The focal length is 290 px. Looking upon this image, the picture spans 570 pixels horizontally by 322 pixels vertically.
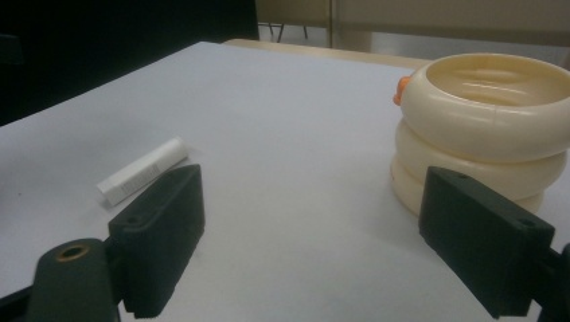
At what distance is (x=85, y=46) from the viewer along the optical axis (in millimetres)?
802

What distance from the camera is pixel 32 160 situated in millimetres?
346

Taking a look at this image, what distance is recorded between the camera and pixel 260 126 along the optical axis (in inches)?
13.97

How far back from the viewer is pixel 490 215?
0.069 m

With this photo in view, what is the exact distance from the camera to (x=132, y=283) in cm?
6.6

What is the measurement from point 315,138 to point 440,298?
19.2 centimetres

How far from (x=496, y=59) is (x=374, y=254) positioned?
0.166m

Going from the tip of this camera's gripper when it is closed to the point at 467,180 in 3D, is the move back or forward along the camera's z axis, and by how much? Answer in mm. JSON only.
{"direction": "back", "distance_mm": 29}

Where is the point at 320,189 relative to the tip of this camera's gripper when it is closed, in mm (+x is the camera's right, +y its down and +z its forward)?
(24, 17, 149)

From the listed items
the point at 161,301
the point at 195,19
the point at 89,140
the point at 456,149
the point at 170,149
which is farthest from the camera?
the point at 195,19

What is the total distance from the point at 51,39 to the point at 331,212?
881 millimetres

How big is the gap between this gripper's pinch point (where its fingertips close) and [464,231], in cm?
5.4

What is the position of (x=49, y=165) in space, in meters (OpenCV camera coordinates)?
(-0.272, 0.004, 0.335)

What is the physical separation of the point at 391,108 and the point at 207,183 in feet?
0.770

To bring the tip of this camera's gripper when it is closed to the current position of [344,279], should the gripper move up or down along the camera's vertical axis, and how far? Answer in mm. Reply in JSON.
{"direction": "down", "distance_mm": 71}

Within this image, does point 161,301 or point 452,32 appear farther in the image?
point 452,32

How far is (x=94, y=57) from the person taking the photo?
829 mm

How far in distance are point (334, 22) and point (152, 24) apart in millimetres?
1121

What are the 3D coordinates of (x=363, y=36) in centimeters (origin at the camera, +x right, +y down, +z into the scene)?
(52.6, -82.6, 191.5)

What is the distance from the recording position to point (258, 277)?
0.665 ft

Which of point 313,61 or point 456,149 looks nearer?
point 456,149

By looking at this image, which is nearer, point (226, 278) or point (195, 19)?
point (226, 278)

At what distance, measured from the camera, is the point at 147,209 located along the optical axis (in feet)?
0.233

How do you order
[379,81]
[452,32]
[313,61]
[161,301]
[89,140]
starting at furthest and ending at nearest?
[452,32], [313,61], [379,81], [89,140], [161,301]

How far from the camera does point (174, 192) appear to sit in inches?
3.07

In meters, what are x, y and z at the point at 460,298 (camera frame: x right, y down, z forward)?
(0.108, 0.084, 0.177)

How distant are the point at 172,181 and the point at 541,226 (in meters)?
0.089
